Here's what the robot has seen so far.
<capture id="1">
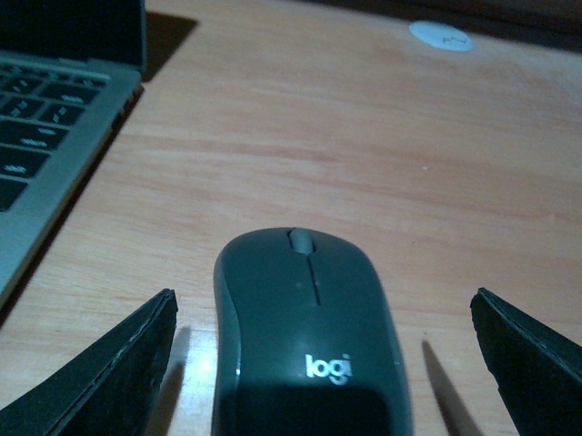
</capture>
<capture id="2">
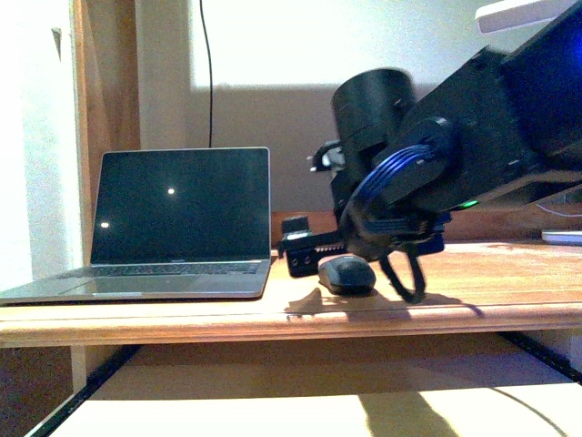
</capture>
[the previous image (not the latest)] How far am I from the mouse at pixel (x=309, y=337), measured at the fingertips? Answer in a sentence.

The straight-line distance between the gripper tips and the mouse at pixel (x=309, y=337) is 1.0 centimeters.

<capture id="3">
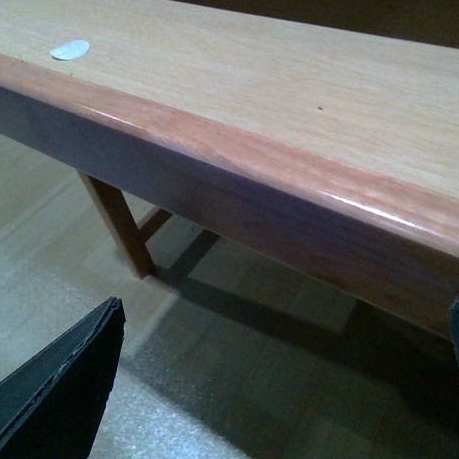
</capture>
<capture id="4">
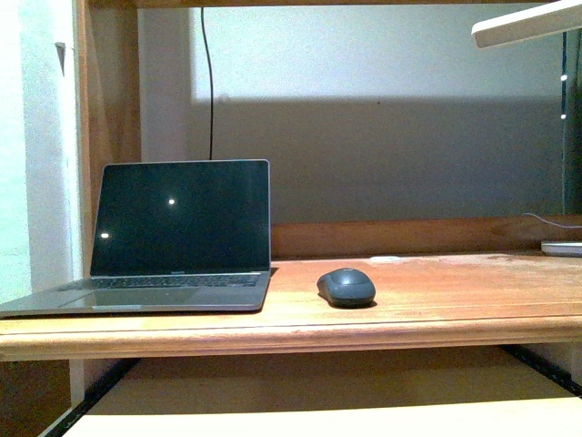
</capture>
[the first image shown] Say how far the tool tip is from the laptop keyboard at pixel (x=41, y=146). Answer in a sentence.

Measured from the fingertips, the laptop keyboard at pixel (x=41, y=146) is 14.7 centimeters away.

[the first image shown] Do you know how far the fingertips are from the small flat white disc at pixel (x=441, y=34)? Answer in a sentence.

Measured at the fingertips, my distance to the small flat white disc at pixel (x=441, y=34) is 38.1 centimeters.

